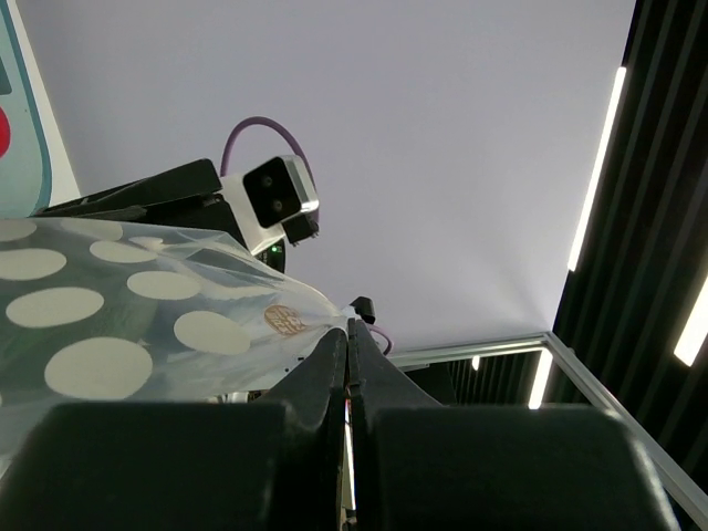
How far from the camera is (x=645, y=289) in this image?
2498 millimetres

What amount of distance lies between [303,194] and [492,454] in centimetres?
27.7

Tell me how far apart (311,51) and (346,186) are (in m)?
0.236

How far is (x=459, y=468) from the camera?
30 millimetres

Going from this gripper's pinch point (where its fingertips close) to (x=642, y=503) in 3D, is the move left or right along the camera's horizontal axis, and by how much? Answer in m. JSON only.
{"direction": "right", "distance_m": 0.021}

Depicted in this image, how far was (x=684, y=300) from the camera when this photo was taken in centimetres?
230.2

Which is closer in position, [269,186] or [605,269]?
[269,186]

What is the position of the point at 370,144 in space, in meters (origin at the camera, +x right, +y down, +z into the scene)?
(0.026, -0.226, 0.778)

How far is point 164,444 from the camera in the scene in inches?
1.22

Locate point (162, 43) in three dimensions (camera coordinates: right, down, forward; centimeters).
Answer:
(-29.8, -34.8, 65.8)

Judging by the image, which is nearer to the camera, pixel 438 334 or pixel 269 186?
pixel 269 186

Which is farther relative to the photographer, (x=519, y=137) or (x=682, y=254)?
(x=682, y=254)

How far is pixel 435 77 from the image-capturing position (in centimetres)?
73.7

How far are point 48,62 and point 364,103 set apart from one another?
488 mm

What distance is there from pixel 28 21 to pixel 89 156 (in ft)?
0.642

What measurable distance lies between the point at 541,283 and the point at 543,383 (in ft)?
8.634

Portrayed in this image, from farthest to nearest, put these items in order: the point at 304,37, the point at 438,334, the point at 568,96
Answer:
the point at 438,334 → the point at 568,96 → the point at 304,37

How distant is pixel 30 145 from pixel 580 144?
2.845ft

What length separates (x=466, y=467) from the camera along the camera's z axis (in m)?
0.030

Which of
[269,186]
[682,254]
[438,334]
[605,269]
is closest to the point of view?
[269,186]

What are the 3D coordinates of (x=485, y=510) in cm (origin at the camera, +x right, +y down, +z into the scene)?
(0.9, 1.6, 2.9)

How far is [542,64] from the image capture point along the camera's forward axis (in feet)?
2.454

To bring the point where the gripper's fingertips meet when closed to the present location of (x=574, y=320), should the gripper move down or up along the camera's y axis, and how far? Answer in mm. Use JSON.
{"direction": "down", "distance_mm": 344}

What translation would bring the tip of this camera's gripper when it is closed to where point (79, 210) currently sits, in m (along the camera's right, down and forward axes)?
(-0.137, -0.049, 0.066)

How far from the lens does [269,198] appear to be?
0.299 meters

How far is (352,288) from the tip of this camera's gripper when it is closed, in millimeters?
772

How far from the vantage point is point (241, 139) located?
2.432 ft
